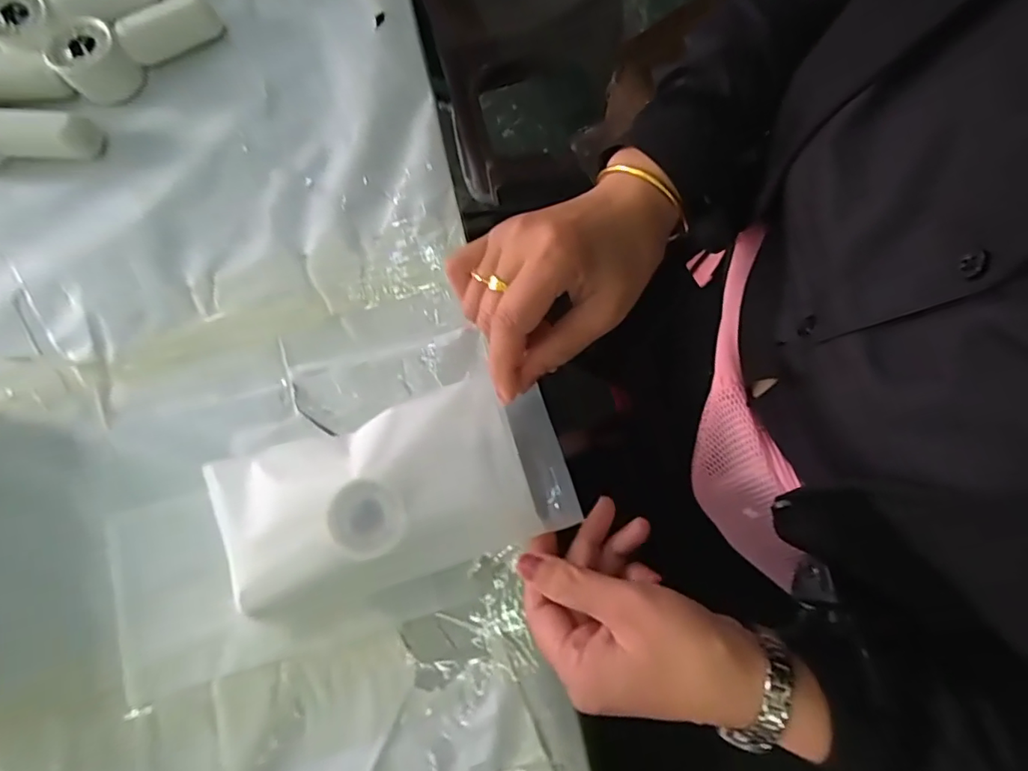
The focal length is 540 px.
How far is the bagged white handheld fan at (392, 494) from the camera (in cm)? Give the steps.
Edges: (224, 553), (557, 437)
Physical size: about 21.0 cm
Size in the image = sqrt((557 - 224)^2 + (553 - 437)^2) = 353 px
Depth = focal length * physical size / size in the image = 540 * 21.0 / 353 = 32.1 cm
